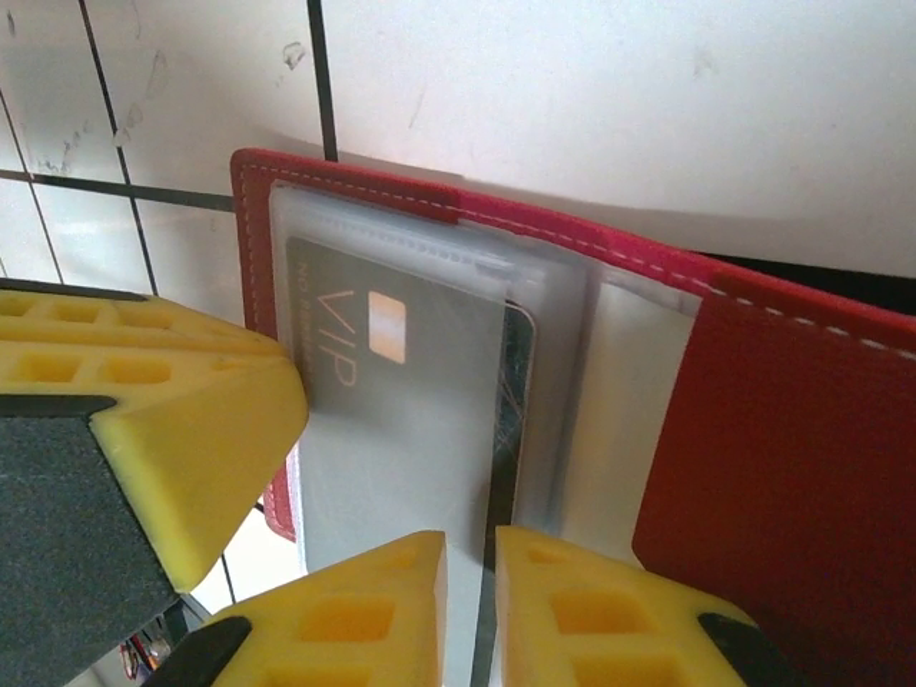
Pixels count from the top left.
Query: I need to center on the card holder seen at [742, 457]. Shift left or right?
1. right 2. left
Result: 1
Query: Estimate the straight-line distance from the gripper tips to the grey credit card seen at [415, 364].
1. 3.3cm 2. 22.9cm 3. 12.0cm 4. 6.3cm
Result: 1
